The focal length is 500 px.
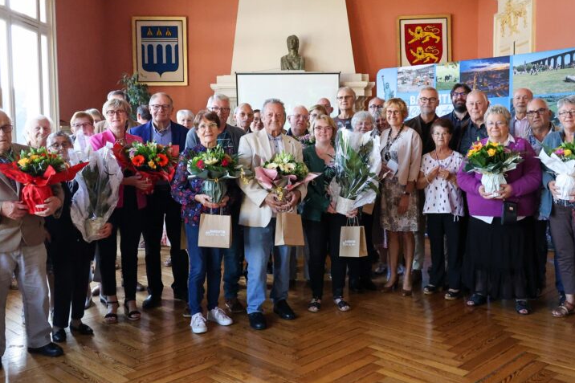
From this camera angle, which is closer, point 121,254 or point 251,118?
point 121,254

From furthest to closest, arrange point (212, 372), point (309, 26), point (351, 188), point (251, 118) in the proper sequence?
point (309, 26), point (251, 118), point (351, 188), point (212, 372)

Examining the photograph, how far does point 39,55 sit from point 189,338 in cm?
571

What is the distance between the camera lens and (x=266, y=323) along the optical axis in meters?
3.60

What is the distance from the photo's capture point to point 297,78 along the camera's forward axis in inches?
353

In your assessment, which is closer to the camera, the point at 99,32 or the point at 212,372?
the point at 212,372

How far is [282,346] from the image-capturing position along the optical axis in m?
3.28

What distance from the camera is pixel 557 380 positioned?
2748 mm

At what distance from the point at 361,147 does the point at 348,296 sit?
1.30 m

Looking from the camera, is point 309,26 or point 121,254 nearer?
point 121,254

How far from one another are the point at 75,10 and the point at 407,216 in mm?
6953

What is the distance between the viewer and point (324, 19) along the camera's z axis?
362 inches

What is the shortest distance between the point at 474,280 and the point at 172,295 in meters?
2.47

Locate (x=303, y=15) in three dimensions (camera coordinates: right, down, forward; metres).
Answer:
(0.30, -3.29, 9.22)

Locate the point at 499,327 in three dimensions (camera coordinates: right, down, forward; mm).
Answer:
(1470, 944, 3491)

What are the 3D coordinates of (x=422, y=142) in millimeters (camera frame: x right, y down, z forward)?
(1178, -427, 4313)

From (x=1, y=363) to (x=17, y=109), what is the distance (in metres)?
4.66

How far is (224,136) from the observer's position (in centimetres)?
406

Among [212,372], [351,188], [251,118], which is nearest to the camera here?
[212,372]

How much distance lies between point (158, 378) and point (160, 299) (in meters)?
1.33

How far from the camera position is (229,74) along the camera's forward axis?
965 cm

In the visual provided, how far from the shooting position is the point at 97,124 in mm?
4826

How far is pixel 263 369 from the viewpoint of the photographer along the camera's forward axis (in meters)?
2.97
